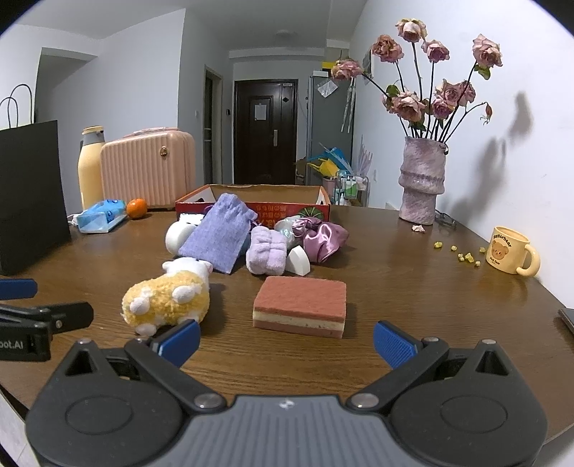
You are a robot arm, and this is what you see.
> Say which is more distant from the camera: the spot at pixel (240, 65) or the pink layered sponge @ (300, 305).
The spot at pixel (240, 65).
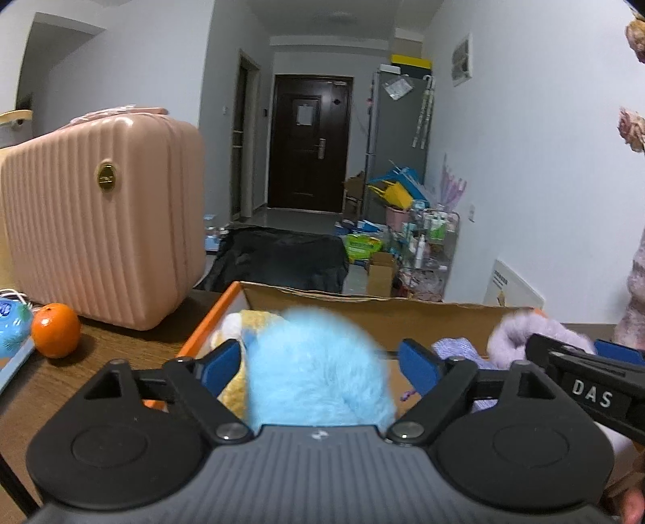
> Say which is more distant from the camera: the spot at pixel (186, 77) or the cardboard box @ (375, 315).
The spot at pixel (186, 77).
